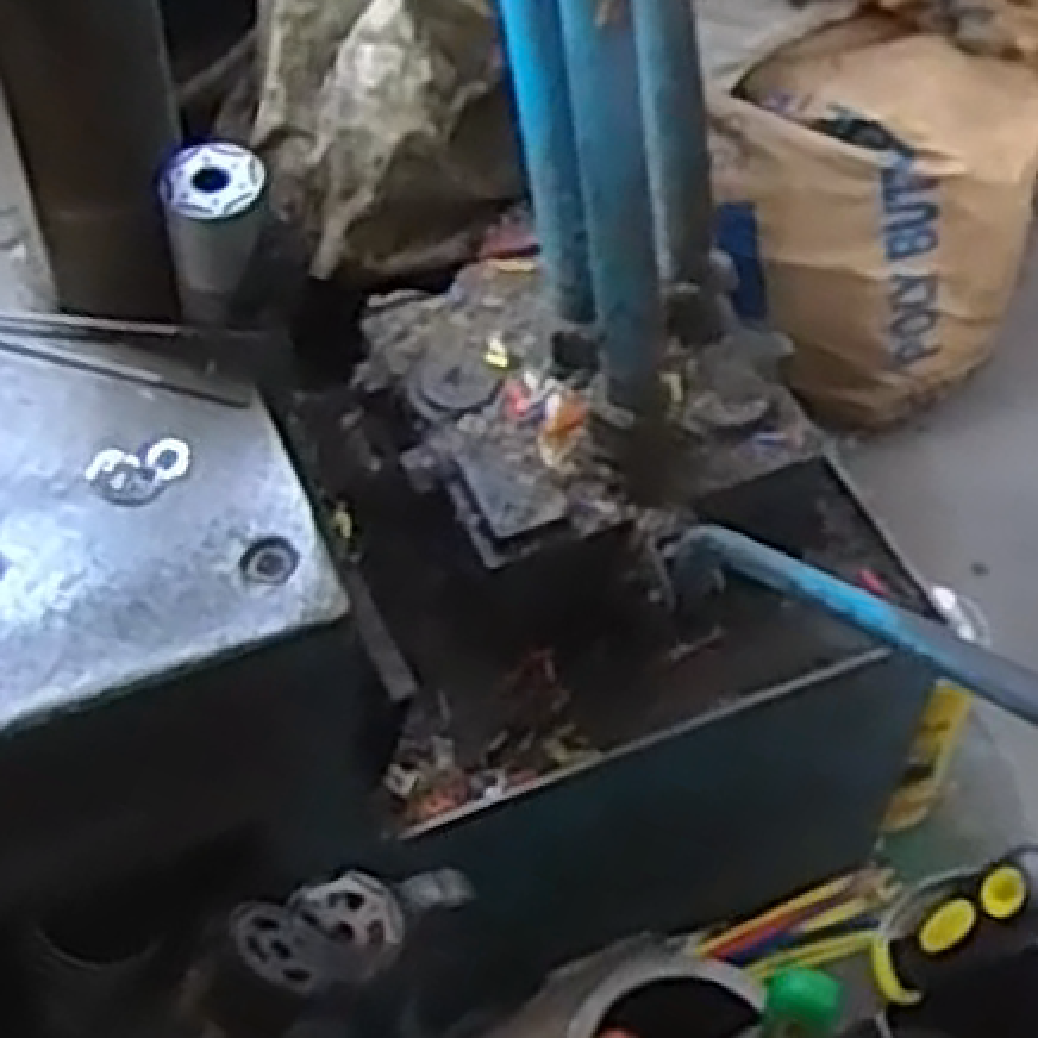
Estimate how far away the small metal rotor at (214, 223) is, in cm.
66.6
